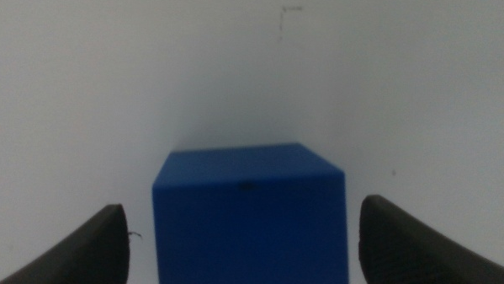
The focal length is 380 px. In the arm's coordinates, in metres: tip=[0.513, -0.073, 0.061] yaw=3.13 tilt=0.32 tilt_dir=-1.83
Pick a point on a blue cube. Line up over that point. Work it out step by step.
Blue cube: pixel (250, 214)
Spot straight below the gripper: (250, 225)
Offset right in the picture: about -0.002 m
Offset up in the picture: about 0.008 m
Picture right, in the arm's axes = (cos(yaw), sin(yaw)) = (cos(3.13), sin(3.13)) = (-1.000, 0.012)
Picture up, in the arm's axes = (-sin(yaw), cos(yaw)) = (-0.012, -1.000)
Move = offset right * picture right + offset up * picture up = -0.002 * (-1.000, 0.012) + 0.008 * (-0.012, -1.000) = (0.002, -0.008) m
Goal = tip + move = (0.513, -0.073) + (0.002, -0.008) = (0.515, -0.081) m
Distance to move = sqrt(0.002^2 + (-0.008)^2) = 0.008 m
Already lined up (within 0.02 m)? 0.008 < 0.02, so yes
